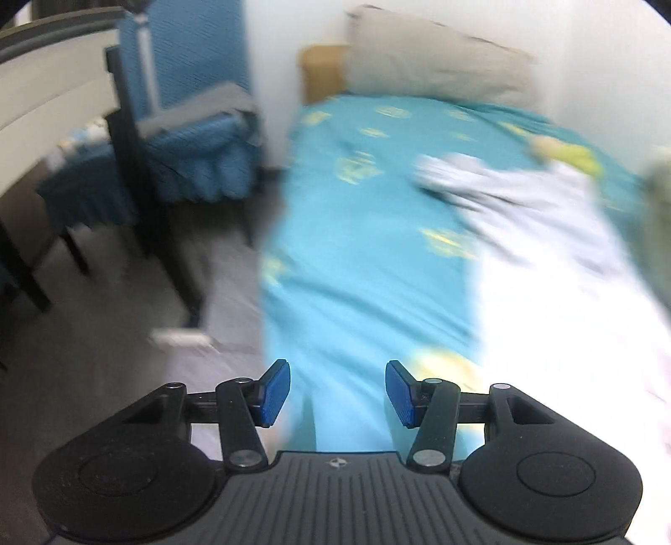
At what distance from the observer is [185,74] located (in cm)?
83.5

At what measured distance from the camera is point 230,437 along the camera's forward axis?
0.221 ft

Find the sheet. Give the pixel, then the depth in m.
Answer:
(357,251), 0.325 m

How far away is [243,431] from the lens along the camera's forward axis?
2.76 inches

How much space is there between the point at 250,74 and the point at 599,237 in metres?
1.183

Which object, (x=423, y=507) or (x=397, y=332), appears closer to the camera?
(x=423, y=507)

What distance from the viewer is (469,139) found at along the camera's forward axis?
0.596 meters

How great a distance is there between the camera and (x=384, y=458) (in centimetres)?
6.0

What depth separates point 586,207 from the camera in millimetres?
357

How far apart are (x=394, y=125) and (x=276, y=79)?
0.630m

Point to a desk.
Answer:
[42, 105]

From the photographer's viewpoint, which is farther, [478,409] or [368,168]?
[368,168]

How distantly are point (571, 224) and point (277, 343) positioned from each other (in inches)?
16.10

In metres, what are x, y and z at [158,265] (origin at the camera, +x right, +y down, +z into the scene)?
(-0.628, -0.086, 0.958)

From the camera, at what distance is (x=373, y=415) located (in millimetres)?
206

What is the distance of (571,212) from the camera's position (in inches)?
13.88

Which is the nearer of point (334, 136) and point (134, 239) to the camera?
point (334, 136)

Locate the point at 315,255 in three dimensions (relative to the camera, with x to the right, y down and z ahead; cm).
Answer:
(-2.5, -3.7, 32.6)

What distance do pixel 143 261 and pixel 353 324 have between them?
3.373ft
